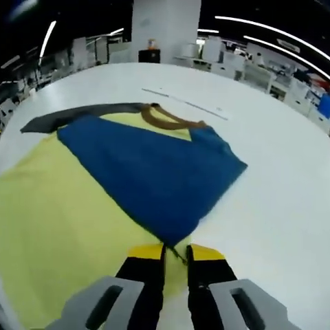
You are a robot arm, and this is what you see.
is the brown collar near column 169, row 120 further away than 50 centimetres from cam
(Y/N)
N
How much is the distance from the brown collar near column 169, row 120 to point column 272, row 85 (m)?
2.108 metres
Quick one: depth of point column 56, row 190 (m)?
0.152 metres
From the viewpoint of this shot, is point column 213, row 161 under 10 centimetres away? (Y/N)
N
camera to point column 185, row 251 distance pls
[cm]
10.8 centimetres
